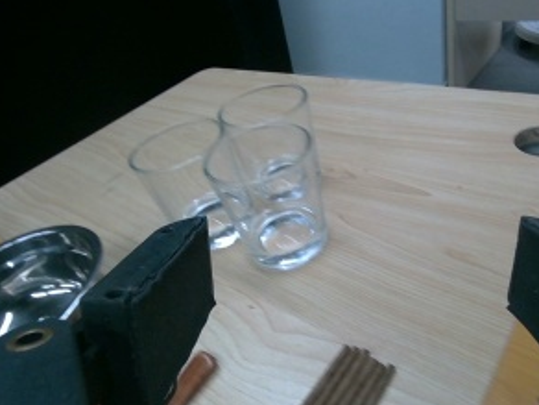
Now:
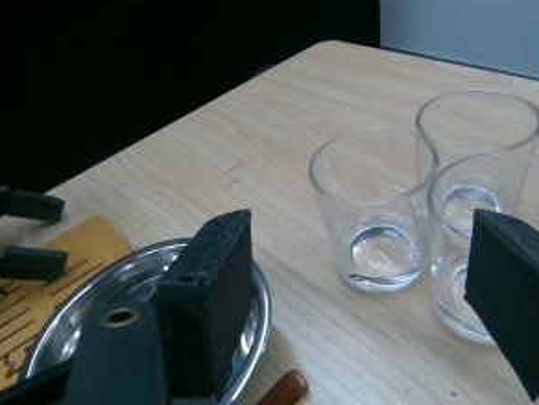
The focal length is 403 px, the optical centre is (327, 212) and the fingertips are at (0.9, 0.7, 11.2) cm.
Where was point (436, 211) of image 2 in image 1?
[215, 176]
